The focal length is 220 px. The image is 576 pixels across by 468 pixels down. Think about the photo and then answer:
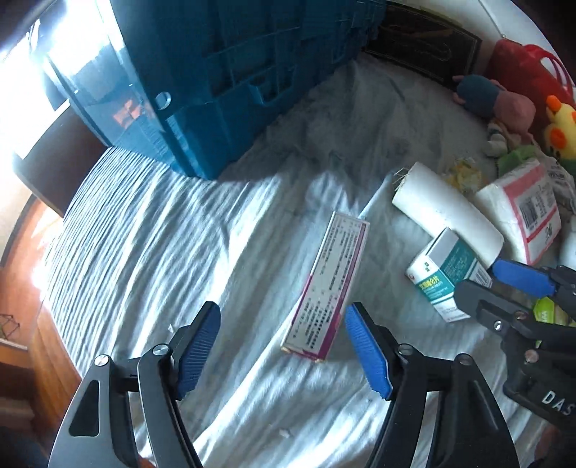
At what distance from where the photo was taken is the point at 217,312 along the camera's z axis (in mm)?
109

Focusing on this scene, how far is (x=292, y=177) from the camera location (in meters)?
0.19

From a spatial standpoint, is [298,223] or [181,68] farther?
[298,223]

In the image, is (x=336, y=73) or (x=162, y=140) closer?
(x=162, y=140)

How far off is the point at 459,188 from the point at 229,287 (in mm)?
233

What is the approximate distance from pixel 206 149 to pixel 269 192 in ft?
0.21

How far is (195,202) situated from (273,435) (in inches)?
7.70

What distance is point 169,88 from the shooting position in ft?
0.24

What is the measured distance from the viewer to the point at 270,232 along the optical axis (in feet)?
0.55

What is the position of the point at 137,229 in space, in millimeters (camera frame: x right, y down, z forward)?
(-141, -16, 179)

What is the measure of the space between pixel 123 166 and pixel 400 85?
0.46 meters

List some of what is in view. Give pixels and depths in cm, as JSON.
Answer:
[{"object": "blue crate", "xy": [223, 79], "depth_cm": 8.7}, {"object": "pink box", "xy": [325, 284], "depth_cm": 12.9}]

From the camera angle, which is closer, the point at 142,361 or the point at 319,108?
the point at 142,361

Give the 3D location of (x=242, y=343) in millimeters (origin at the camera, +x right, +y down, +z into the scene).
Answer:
(-27, 64, 134)

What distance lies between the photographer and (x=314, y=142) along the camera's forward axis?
0.21m

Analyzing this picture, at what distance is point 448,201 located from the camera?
0.422 feet

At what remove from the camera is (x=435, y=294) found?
12.4 centimetres

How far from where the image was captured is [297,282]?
0.493ft
